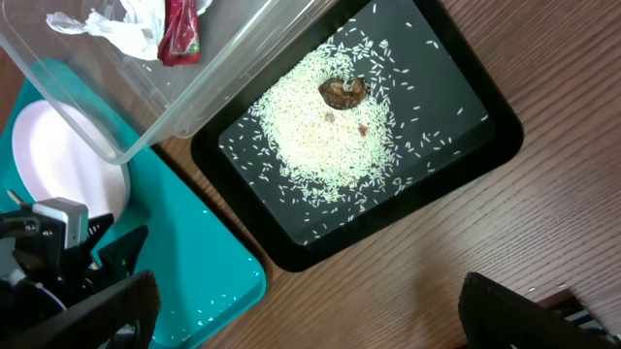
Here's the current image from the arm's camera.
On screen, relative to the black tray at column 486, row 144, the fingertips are lower.
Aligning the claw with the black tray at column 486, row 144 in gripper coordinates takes 16.3 cm right and 2.5 cm down.
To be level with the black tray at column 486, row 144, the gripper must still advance 20.3 cm.
